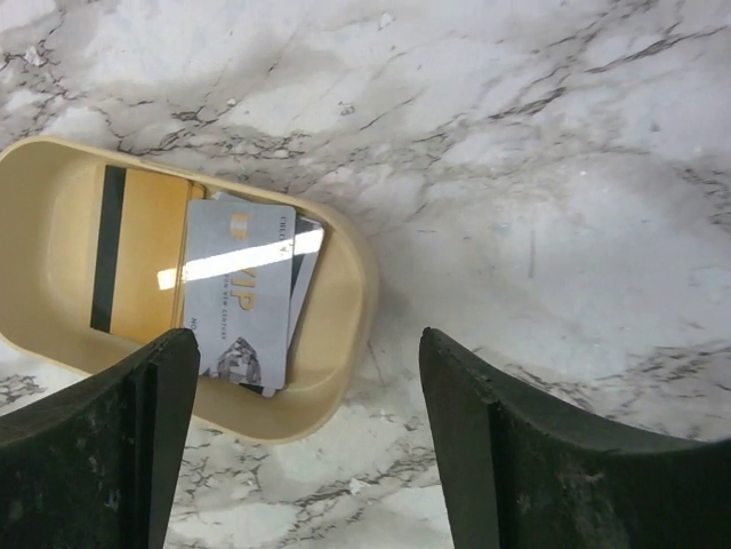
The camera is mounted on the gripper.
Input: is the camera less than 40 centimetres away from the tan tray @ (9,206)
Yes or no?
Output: yes
